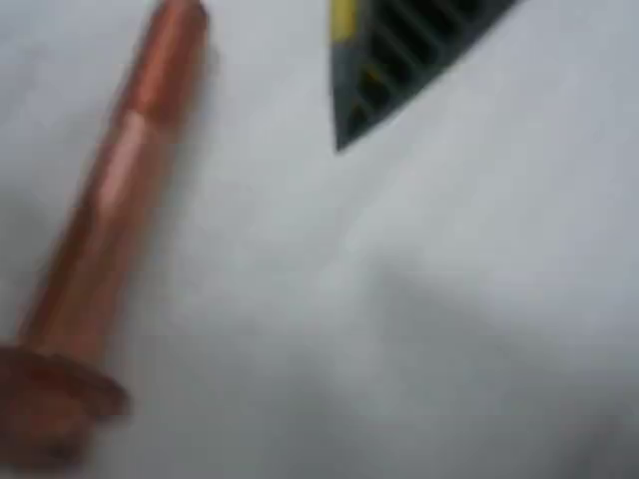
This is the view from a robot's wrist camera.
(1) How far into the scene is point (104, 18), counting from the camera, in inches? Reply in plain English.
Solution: Point (104, 18) has a depth from the camera of 5.0 inches.
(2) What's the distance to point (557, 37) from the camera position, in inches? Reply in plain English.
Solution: The camera's distance to point (557, 37) comes out to 4.4 inches.
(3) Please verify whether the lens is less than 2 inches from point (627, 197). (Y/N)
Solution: N
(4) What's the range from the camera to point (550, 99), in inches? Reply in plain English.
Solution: The camera is separated from point (550, 99) by 4.6 inches.
